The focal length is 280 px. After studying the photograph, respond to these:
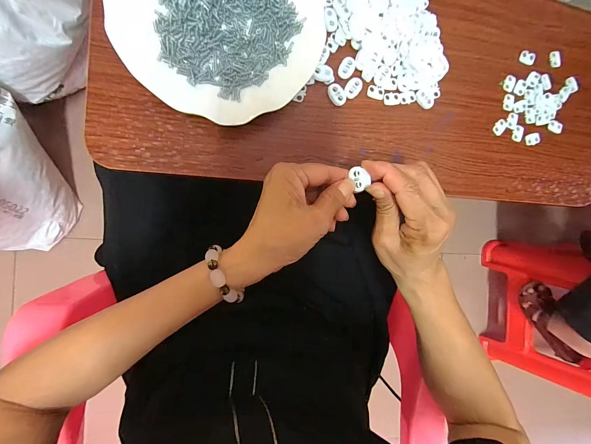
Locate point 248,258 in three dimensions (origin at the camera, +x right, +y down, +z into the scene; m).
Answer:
(-0.037, 0.028, 0.215)

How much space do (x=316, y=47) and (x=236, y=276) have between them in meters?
0.224

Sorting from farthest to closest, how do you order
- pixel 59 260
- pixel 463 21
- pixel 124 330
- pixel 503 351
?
1. pixel 503 351
2. pixel 59 260
3. pixel 463 21
4. pixel 124 330

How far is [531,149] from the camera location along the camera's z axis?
335 millimetres

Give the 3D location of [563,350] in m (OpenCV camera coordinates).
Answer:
(0.682, 0.325, 0.706)

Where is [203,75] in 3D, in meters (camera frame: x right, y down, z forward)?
(-0.085, -0.134, 0.256)

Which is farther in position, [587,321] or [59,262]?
[59,262]

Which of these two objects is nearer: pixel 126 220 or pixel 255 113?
pixel 255 113

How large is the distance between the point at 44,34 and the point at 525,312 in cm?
125.7

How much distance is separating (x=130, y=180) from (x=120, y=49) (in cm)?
16.4

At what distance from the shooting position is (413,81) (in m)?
0.299

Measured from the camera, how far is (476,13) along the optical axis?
1.058 ft

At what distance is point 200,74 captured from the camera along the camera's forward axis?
25.5 centimetres

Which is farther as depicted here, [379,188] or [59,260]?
[59,260]

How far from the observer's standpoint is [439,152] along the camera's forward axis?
0.314 m

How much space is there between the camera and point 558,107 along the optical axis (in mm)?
336

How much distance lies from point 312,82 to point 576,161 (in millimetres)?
344

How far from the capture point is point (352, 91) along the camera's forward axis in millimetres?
288

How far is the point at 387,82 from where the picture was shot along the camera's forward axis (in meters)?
0.297

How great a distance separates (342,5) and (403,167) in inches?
7.29

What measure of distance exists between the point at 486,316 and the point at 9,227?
1.308 m

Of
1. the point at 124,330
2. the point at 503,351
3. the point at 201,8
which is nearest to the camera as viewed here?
the point at 124,330

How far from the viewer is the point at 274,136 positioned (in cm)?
27.6
